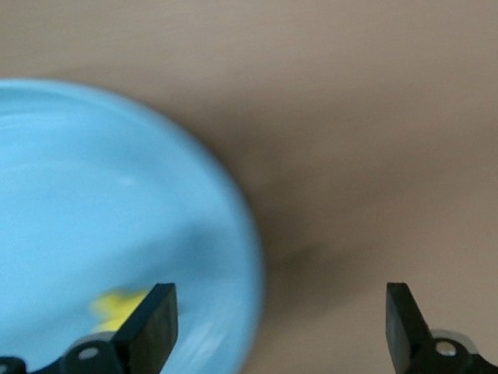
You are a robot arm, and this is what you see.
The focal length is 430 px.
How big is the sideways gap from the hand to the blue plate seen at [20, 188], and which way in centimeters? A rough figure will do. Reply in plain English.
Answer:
About 13 cm to the left, I think.
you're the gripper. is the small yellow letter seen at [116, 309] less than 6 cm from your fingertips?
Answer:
No.
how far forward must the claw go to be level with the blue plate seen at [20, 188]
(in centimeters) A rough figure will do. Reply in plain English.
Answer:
Approx. 4 cm.
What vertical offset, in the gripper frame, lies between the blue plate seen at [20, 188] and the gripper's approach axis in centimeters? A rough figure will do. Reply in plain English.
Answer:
Looks like 4 cm up.
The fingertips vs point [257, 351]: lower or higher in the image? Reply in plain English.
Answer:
In the image, the fingertips appear higher than point [257, 351].
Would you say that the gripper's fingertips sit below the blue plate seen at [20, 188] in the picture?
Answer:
Yes.
